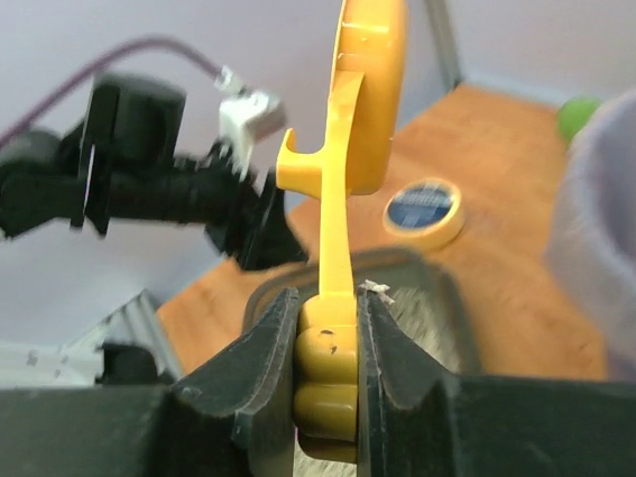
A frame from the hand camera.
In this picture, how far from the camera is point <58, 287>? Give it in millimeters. Around 764 mm
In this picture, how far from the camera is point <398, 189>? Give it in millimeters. Around 781 mm
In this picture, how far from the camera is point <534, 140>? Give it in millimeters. Around 737 mm
